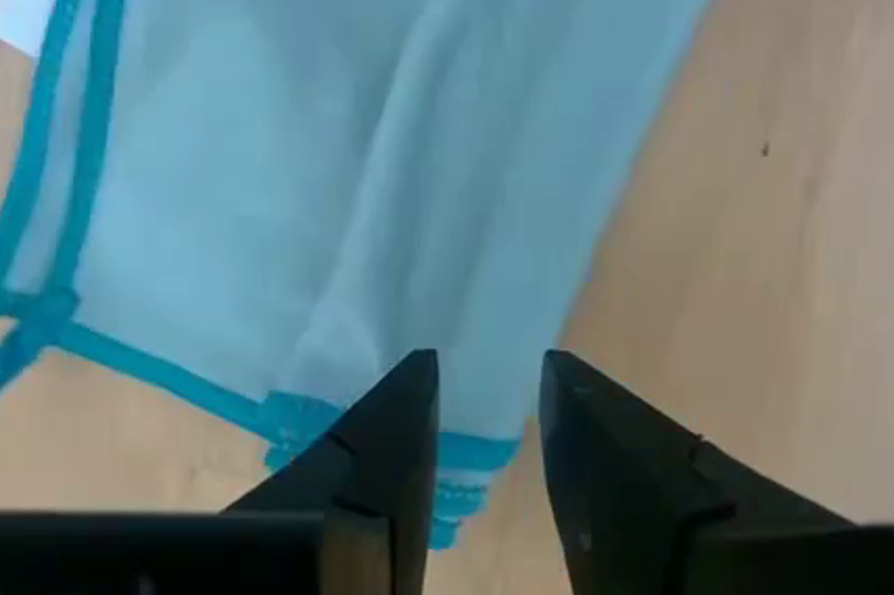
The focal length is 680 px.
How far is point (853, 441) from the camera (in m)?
0.138
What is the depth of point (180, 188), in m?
0.158
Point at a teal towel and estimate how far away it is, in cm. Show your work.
Position in the image: (383, 113)
Endpoints: (31, 55), (606, 217)
Apparent span = sqrt((606 - 31)**2 + (217 - 55)**2) = 597 px
True span ~ 14.1 cm
Distance from the camera = focal length * true span / apparent span = 680 * 14.1 / 597 = 16.1 cm
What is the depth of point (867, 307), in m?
0.137
